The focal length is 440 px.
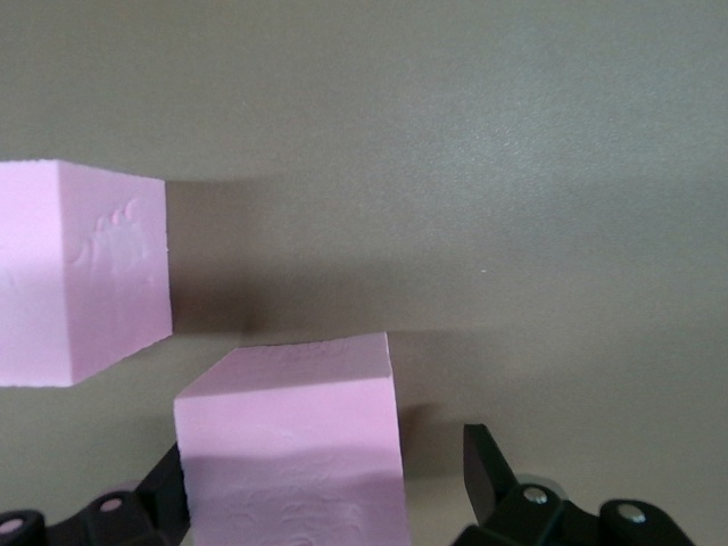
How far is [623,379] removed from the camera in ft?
0.581

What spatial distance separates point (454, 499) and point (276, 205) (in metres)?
0.142

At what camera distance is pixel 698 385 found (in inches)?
6.95

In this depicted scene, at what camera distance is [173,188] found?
0.173 meters

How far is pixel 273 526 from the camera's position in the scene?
122mm

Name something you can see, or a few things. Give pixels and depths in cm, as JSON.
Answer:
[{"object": "block", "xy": [294, 456], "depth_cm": 11.9}]

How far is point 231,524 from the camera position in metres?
0.122

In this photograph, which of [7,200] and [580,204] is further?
[580,204]

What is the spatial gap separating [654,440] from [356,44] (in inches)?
7.81

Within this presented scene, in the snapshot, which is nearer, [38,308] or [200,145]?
[38,308]

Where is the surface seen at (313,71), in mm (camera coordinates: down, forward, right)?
(-78, 167, -20)

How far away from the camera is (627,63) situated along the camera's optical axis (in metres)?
0.165

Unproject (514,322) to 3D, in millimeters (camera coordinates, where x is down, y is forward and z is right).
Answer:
(19, 176, 59)

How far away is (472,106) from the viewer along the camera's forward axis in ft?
0.549

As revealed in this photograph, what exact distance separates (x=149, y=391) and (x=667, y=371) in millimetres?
212

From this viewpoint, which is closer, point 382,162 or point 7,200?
point 7,200

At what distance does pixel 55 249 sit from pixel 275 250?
74 mm

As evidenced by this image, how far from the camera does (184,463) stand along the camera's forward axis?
4.85 inches
